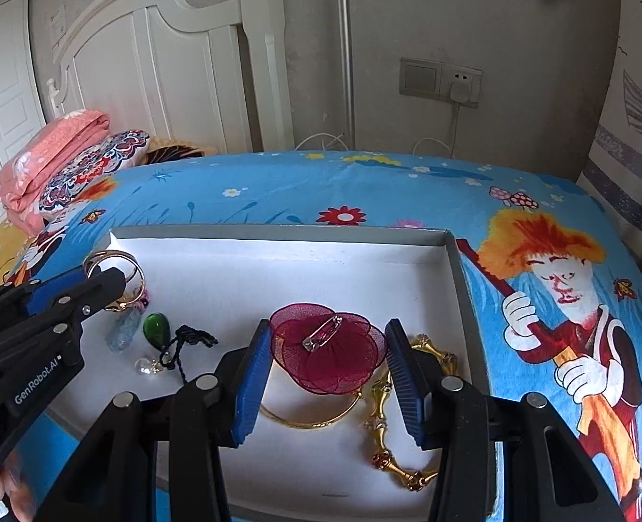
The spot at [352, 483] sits 108 millimeters from the camera.
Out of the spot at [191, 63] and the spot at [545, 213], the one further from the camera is the spot at [191, 63].
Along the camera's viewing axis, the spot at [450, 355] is 141 millimeters out.
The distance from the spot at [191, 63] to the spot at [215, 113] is 173 millimeters.
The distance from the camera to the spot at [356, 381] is 101 millimeters.
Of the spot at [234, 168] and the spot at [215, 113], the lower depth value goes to the spot at [234, 168].
